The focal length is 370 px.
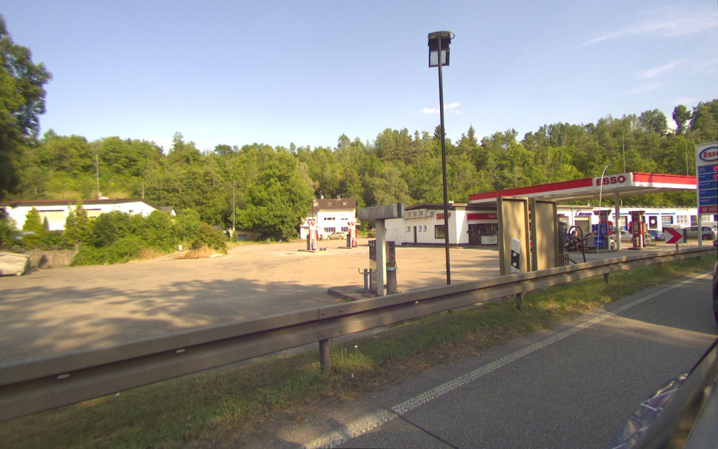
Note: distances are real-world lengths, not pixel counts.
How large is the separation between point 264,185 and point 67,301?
59.9 meters

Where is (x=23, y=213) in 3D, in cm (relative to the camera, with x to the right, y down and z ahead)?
(-4355, -85, 4889)

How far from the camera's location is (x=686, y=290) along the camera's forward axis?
808 centimetres

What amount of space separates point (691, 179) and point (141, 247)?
165 ft

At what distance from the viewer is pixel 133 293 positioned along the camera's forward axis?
12458 mm

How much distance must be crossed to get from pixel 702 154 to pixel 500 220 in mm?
26046

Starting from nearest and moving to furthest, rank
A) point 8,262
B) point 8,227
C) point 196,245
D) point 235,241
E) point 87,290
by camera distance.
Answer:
point 87,290 → point 8,262 → point 196,245 → point 8,227 → point 235,241

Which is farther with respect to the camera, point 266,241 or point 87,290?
point 266,241

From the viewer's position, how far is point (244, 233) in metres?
75.2

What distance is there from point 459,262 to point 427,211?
2075cm

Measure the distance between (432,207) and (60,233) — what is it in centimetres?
4041

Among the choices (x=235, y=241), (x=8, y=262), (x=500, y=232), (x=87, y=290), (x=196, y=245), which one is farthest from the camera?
(x=235, y=241)

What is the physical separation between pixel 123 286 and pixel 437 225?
105ft

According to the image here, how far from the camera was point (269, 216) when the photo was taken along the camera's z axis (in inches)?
2588

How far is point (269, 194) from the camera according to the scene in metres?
67.8

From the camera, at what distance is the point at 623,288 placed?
805 centimetres

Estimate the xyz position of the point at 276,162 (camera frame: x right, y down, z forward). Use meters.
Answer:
(-14.49, -10.39, 69.25)

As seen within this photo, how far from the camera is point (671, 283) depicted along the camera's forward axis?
9.07 m

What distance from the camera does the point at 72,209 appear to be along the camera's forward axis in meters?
39.5

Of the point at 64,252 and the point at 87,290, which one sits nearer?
the point at 87,290

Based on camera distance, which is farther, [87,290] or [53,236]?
[53,236]

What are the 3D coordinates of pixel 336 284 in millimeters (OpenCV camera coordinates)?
(-643, 2196, 13070)

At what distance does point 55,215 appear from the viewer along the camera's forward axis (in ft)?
162
